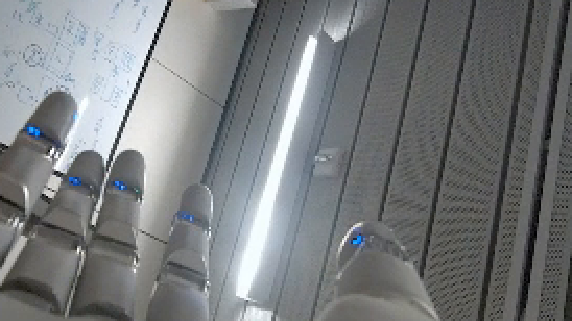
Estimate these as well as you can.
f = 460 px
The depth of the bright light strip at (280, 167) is 2.11 meters.
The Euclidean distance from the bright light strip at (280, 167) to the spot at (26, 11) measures 1.26 meters.
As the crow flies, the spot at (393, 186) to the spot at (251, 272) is 0.66 meters.
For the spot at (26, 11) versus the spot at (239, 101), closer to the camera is the spot at (26, 11).
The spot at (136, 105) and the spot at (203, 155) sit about 0.49 meters from each other.
